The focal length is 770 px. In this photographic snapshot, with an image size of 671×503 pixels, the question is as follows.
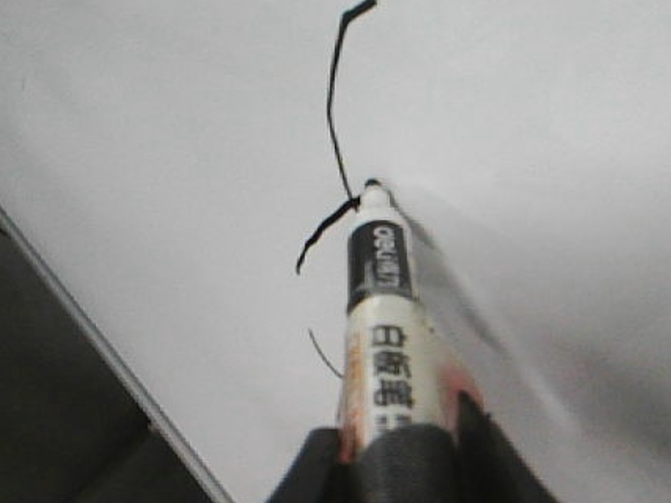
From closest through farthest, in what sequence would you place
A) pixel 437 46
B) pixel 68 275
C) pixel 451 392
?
pixel 451 392
pixel 437 46
pixel 68 275

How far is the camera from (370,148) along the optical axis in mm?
194

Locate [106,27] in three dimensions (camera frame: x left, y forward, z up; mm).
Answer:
(83, 294, 81)

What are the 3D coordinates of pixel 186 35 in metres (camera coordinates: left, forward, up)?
(0.046, 0.249, 0.067)

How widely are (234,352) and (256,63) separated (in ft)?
0.414

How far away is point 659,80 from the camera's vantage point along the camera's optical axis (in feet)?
0.412

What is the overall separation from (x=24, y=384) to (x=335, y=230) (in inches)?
36.31

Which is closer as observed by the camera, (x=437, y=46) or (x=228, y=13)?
(x=437, y=46)

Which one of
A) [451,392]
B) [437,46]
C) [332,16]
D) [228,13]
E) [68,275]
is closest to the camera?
[451,392]

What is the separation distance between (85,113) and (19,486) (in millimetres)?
959

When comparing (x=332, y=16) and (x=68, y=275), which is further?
(x=68, y=275)

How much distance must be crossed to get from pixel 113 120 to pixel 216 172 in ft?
0.249

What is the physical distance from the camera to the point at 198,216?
287 mm

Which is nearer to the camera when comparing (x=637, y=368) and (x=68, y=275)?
(x=637, y=368)

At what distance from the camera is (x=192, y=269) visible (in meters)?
0.310

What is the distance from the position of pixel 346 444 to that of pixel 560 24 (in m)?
0.083

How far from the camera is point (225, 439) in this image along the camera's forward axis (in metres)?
0.352

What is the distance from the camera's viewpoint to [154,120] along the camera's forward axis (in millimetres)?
288

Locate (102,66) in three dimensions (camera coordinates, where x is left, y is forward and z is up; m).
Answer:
(0.089, 0.309, 0.071)

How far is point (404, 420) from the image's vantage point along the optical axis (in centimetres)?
12.0

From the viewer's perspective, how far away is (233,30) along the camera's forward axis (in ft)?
0.742

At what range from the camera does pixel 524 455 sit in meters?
0.185
